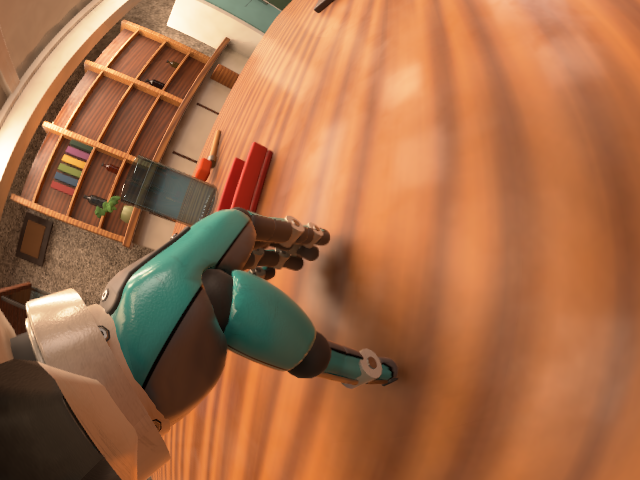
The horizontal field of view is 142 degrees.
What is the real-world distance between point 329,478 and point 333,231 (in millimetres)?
139

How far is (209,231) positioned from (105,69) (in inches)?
141.15

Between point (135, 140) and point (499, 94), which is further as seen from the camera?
point (135, 140)

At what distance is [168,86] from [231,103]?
2.76 m

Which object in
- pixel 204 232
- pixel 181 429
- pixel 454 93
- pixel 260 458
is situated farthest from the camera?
pixel 181 429

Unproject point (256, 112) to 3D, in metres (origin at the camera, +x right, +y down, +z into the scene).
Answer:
(-0.108, -0.217, 0.394)

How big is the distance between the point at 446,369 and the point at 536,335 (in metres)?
0.04

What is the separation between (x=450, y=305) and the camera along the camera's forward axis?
0.279 feet

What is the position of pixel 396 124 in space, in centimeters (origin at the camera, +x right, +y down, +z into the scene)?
(4.4, -6.7, 13.4)

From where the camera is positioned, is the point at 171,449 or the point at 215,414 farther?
the point at 171,449

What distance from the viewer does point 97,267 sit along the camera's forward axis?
2.29 m

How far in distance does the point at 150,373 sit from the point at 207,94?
2.93 meters

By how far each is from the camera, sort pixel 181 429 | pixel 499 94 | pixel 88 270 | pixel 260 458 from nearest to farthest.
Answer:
pixel 499 94, pixel 260 458, pixel 181 429, pixel 88 270

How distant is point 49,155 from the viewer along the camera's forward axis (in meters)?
1.53

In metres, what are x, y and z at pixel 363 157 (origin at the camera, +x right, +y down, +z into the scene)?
(0.026, -0.049, 0.148)

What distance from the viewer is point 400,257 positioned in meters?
0.11

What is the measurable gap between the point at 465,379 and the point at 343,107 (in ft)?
0.63

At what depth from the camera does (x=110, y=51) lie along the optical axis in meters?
1.83

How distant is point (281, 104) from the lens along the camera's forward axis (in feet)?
1.00

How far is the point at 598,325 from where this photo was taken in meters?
0.04

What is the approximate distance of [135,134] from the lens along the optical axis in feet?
7.25

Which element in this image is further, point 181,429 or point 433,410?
point 181,429

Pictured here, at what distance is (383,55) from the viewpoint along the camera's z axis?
0.17 metres
